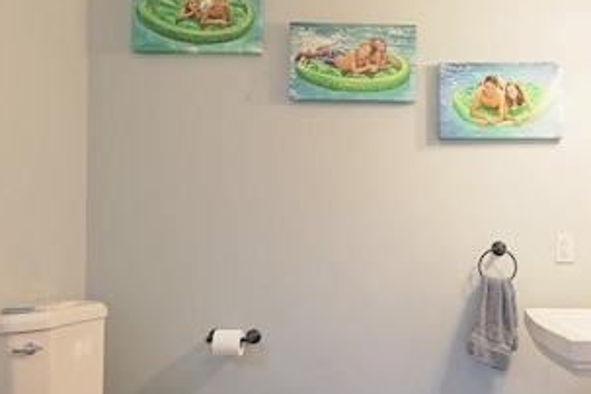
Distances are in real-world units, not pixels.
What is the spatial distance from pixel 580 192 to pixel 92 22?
207 centimetres

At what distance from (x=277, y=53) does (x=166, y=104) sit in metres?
0.49

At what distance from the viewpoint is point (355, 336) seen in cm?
210

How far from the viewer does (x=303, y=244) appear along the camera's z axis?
2172 mm

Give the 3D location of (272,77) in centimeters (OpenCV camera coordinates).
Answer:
(-6, -47, 224)

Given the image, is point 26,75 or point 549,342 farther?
point 26,75

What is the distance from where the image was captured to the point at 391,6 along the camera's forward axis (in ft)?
7.03

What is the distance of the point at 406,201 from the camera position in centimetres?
208

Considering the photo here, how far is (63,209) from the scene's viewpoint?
2.25 meters

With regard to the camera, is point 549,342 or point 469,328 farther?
point 469,328

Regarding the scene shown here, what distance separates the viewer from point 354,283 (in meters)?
2.11

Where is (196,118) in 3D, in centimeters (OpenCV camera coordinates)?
(-36, -31, 230)

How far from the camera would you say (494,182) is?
200cm

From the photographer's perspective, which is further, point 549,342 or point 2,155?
point 2,155

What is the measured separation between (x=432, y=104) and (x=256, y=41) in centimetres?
74

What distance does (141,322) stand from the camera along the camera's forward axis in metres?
2.28

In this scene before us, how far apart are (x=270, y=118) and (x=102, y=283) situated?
3.10 ft

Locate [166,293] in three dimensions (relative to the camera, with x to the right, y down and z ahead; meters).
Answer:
(-0.48, 0.40, 2.28)

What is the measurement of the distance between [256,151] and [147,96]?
0.48m

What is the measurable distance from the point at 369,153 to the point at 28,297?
130 centimetres

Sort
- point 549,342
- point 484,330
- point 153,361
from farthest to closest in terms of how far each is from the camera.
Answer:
point 153,361
point 484,330
point 549,342

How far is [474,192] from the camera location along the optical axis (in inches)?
79.3

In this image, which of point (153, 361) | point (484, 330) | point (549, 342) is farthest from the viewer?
point (153, 361)
